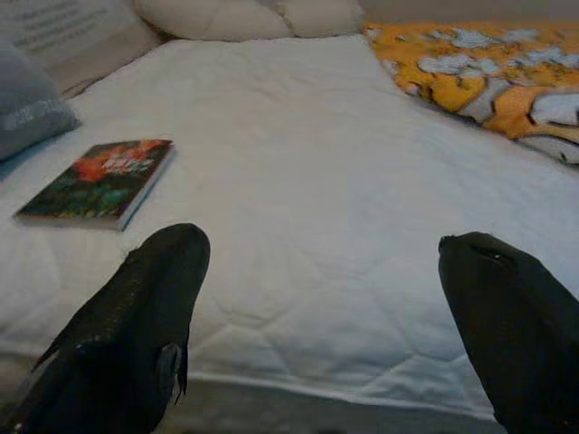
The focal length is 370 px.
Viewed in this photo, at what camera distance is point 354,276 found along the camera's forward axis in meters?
0.385

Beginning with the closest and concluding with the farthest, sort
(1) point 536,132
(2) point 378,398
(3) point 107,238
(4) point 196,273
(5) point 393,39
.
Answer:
(4) point 196,273 < (2) point 378,398 < (3) point 107,238 < (1) point 536,132 < (5) point 393,39

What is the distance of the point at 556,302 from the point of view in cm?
6.6

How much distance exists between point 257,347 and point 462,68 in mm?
798

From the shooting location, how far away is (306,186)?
502 mm

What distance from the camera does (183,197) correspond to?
490mm

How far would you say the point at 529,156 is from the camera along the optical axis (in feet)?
1.784

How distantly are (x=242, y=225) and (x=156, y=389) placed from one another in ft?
1.233

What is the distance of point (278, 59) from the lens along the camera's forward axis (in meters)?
0.988

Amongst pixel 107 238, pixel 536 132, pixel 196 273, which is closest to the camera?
pixel 196 273

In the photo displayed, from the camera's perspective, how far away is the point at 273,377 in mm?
362

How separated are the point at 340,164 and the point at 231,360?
0.316 metres

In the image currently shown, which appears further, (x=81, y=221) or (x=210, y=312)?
(x=81, y=221)

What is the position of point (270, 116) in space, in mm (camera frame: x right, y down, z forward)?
(-46, -193, 694)

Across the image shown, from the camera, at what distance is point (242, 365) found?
362mm

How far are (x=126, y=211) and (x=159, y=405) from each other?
0.432 m

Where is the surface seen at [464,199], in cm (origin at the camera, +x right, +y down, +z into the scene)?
(21.6, -2.4, 46.8)

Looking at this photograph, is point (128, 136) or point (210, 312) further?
point (128, 136)

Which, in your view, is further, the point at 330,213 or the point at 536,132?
the point at 536,132

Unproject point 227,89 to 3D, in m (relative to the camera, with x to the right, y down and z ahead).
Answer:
(-0.152, -0.289, 0.818)

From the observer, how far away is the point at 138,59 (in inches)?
41.60

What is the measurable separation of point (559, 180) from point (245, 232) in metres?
0.424

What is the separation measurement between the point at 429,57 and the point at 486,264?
0.992 meters
